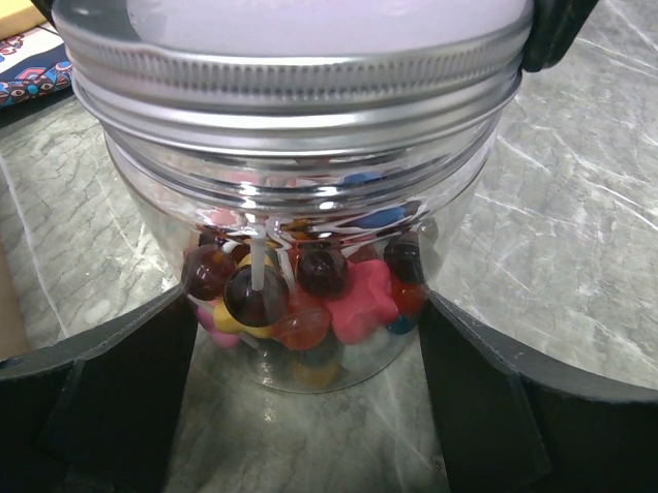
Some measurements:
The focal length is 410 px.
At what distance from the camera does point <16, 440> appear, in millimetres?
61mm

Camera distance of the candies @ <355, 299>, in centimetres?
9.2cm

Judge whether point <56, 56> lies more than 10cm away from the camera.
Yes

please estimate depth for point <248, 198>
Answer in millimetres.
61mm

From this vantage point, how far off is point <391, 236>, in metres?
0.078m

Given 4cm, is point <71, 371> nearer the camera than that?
No

